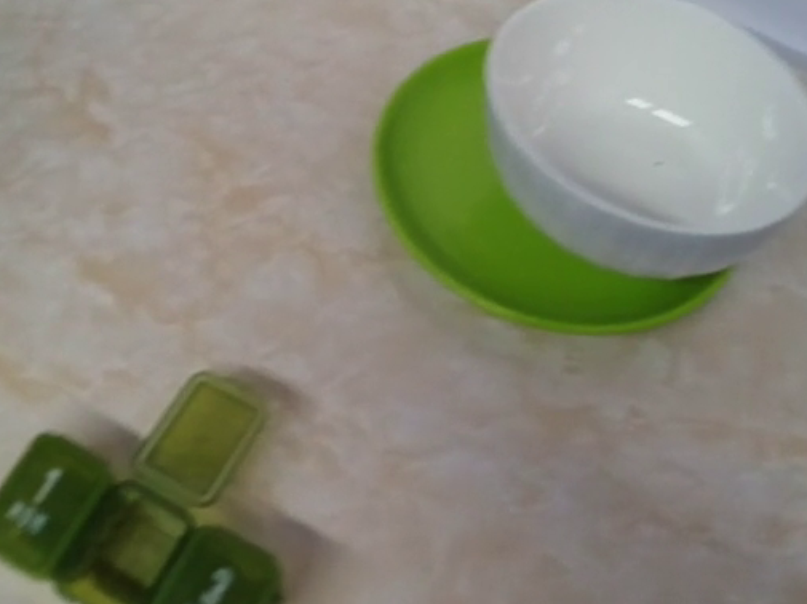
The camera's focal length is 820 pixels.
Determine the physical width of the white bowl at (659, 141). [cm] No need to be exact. 11 cm
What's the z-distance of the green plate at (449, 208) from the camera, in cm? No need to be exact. 31 cm
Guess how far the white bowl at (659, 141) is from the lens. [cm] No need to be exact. 31 cm
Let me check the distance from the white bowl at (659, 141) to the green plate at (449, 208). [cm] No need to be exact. 9 cm
